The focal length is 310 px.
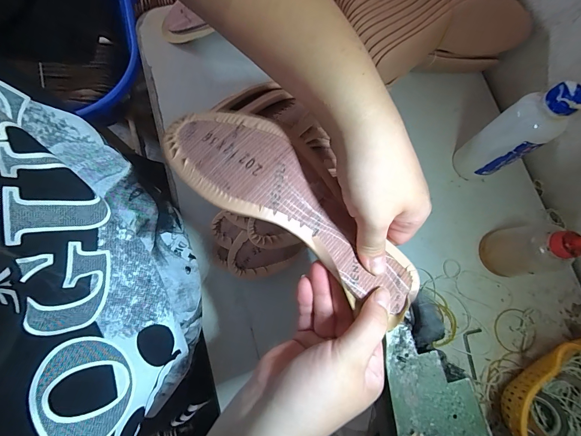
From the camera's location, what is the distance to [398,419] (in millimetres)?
230

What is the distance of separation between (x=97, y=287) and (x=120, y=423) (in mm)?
83

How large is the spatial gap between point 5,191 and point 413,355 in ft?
0.933

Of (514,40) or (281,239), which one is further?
(514,40)

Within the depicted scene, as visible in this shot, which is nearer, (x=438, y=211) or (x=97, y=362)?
(x=97, y=362)

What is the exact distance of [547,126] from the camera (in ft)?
1.077

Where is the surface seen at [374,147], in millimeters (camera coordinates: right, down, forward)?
(50, -42, 183)

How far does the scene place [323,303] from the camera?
246 mm

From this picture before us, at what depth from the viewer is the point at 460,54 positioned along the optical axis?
0.447 m

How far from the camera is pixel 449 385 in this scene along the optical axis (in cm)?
23.6

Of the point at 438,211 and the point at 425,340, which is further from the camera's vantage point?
the point at 438,211

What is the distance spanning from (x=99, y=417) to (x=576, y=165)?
0.559 m

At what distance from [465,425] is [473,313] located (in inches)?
8.90

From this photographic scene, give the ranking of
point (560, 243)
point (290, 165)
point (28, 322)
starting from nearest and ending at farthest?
point (28, 322) < point (290, 165) < point (560, 243)

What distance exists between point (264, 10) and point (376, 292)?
199mm

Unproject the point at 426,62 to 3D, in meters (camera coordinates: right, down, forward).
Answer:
(0.200, -0.228, 0.453)

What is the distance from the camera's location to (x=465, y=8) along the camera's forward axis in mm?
412

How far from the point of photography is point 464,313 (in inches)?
16.60

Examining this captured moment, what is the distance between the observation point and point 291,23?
0.177 m

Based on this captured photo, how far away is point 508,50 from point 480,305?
35.7 cm

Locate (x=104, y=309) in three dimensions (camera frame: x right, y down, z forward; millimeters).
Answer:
(-125, 61, 208)

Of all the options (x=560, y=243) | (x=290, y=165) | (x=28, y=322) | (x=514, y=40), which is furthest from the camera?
(x=514, y=40)

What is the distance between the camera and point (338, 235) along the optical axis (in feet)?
0.786
